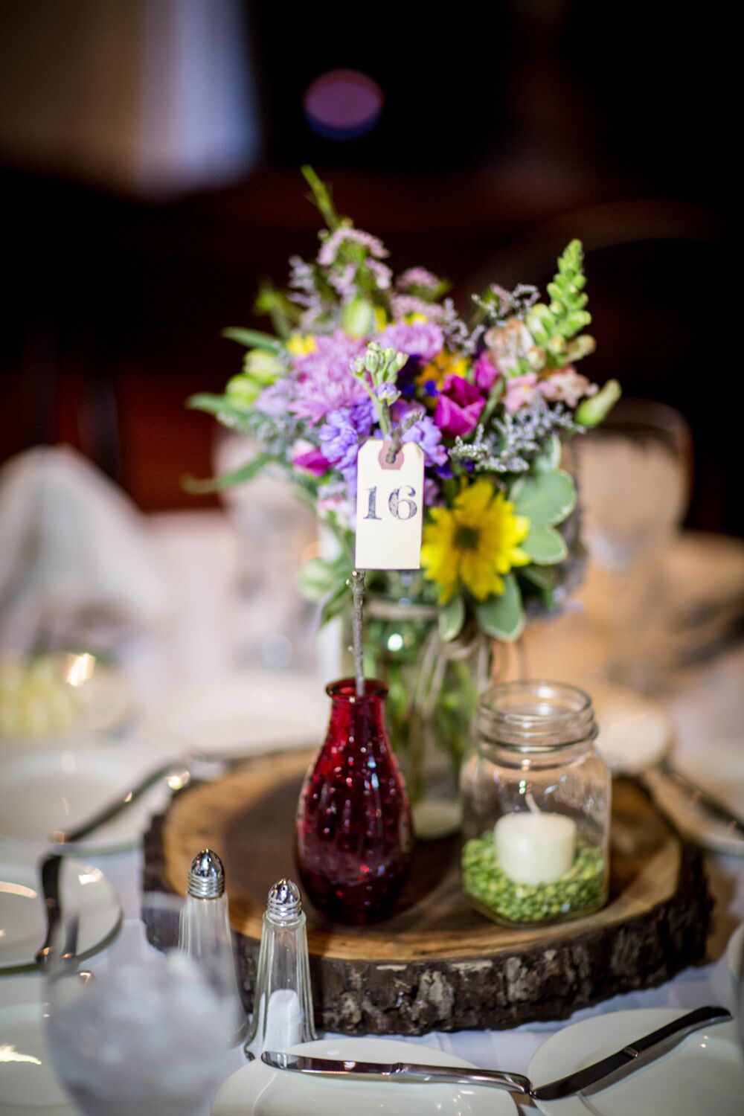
At its longest, the glass flower vase at [425, 696] measures roughly 0.16 meters.
The clear glass mason jar measures 0.08 meters across.
Edge to edge, the red glass vase at [355, 812] spans 0.06 meters.
Checking the glass flower vase at [425, 696] against the salt shaker at [212, 933], the farther from the camera turns out to be the glass flower vase.
